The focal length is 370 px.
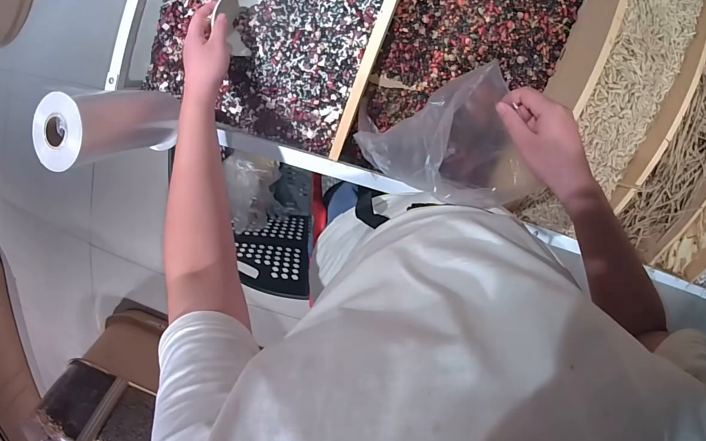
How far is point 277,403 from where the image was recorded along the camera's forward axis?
0.219m

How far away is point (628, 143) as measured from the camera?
482 millimetres

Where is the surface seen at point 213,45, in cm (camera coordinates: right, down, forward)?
(-18.5, -23.0, 42.1)

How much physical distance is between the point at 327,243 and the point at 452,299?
1.016 feet

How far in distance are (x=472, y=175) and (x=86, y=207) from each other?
1738 mm

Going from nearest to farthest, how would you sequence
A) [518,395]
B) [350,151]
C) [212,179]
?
[518,395], [212,179], [350,151]

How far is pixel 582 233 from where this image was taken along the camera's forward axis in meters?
0.358

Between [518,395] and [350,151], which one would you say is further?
[350,151]

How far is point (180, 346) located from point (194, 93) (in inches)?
12.00

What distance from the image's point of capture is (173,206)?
0.390 m

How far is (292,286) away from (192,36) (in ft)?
2.242

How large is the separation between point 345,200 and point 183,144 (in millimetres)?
300

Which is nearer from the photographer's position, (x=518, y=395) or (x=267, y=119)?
(x=518, y=395)

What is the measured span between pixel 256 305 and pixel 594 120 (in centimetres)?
150.6

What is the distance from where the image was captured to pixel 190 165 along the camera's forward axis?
0.404 metres

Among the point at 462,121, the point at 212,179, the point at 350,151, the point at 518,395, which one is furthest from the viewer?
the point at 350,151

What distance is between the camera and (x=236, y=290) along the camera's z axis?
38.6 cm

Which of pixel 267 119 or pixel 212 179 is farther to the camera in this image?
pixel 267 119

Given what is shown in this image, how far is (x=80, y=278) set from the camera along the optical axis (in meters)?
1.595

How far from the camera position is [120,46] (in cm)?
48.8

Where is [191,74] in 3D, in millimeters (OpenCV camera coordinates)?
(-212, -190, 420)

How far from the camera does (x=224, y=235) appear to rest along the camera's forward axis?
0.408 meters

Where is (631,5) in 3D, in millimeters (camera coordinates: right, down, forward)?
(415, -313, 352)
